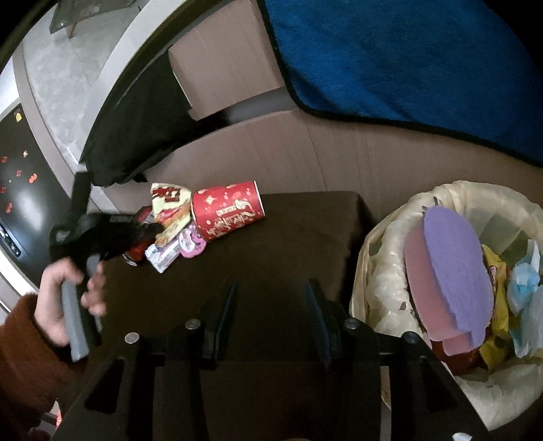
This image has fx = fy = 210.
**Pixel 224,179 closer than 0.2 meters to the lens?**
No

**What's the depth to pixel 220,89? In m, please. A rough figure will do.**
0.21 meters

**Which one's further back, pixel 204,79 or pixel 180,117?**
Pixel 180,117

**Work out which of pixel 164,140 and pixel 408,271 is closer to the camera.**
Pixel 408,271

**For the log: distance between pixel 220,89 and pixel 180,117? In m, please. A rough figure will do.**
0.08 meters

